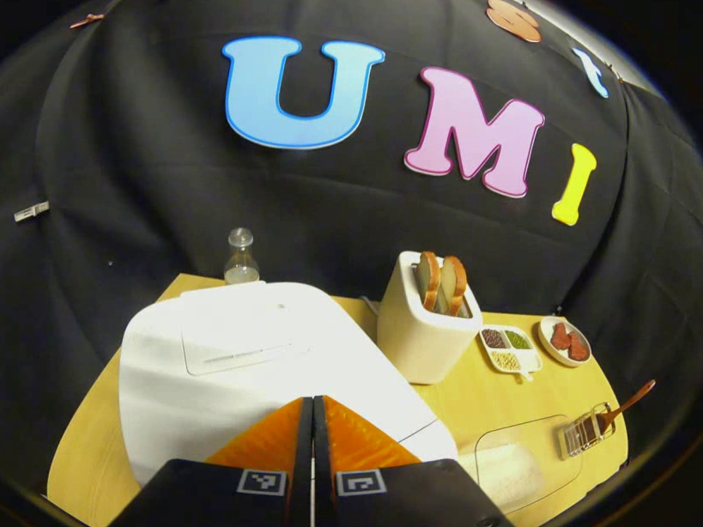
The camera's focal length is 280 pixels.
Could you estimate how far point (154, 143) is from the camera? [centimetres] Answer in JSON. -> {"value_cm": 41.9}
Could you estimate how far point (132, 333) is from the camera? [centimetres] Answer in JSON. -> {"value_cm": 17.6}
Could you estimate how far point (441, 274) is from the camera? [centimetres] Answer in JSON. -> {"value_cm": 44.4}
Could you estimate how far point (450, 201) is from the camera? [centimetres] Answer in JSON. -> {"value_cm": 59.8}
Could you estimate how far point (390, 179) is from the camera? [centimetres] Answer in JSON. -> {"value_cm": 55.7}
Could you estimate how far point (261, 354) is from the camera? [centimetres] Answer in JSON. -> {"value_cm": 19.9}
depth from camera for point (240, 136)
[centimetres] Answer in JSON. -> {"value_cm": 46.6}
